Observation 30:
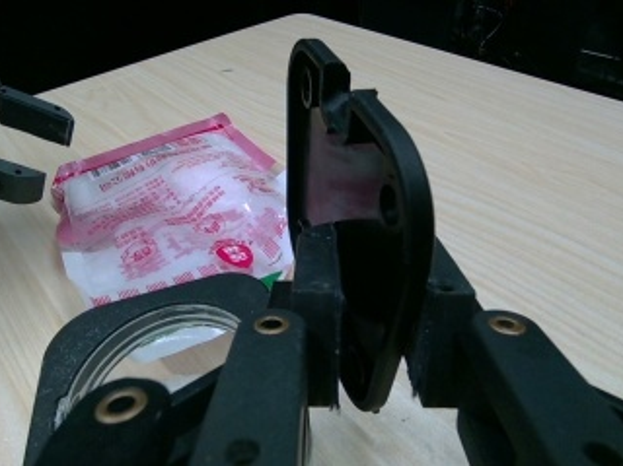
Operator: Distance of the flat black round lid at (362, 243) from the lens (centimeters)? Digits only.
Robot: 8.7
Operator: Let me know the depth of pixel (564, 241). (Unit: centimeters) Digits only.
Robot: 26.8
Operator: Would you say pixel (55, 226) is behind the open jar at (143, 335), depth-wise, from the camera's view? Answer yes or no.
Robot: Yes.
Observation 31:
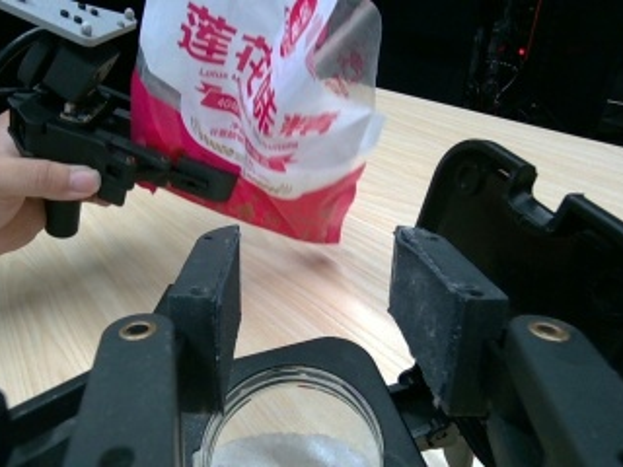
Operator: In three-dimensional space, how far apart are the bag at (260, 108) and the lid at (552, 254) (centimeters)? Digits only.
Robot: 15.8
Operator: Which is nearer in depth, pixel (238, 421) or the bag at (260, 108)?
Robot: pixel (238, 421)
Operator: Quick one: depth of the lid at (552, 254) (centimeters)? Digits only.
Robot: 9.8
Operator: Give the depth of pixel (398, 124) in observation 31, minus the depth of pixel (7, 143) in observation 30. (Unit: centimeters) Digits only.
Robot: 13.4
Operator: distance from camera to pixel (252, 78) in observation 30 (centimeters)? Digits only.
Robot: 48.3
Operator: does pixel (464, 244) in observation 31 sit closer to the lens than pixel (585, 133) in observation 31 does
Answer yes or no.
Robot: Yes.
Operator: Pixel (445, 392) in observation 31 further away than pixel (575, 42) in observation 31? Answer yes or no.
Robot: No.
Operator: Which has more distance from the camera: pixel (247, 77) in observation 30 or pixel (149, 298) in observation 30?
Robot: pixel (247, 77) in observation 30
